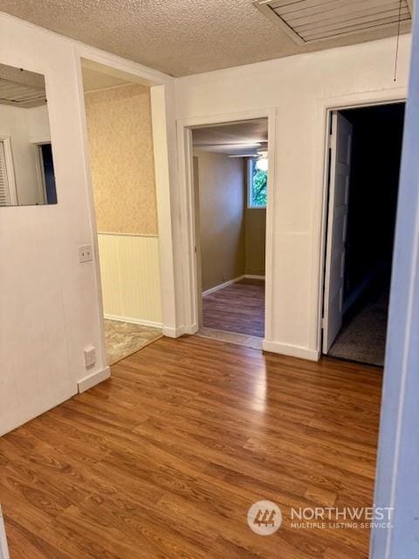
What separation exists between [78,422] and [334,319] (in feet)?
7.96

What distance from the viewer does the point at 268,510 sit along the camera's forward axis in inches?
69.4

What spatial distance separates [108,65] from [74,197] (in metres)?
1.07

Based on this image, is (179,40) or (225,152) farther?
(225,152)

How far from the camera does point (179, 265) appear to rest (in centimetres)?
384

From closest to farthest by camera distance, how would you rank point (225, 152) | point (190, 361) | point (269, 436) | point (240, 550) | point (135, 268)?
point (240, 550) → point (269, 436) → point (190, 361) → point (135, 268) → point (225, 152)

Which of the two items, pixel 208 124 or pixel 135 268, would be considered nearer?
pixel 208 124

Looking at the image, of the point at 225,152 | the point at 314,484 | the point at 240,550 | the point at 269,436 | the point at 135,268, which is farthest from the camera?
the point at 225,152

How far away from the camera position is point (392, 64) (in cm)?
259

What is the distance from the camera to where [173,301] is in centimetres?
381

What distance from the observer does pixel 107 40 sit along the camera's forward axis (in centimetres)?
258

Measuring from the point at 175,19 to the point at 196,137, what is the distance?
8.13 ft

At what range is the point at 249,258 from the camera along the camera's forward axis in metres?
7.05

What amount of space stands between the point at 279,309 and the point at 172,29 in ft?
7.52

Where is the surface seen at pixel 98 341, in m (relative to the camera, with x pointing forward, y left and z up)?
(2.96, 0.88, -0.48)

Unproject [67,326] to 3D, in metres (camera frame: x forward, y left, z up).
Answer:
(2.71, 1.02, -0.34)

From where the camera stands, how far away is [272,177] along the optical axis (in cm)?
318

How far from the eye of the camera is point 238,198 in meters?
6.76

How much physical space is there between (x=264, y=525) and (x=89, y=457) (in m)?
1.04

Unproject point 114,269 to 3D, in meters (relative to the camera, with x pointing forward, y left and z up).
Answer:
(4.36, 1.10, 0.12)

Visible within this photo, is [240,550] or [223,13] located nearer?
[240,550]

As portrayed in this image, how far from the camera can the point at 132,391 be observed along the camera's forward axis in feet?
9.39

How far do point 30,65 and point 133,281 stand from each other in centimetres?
236
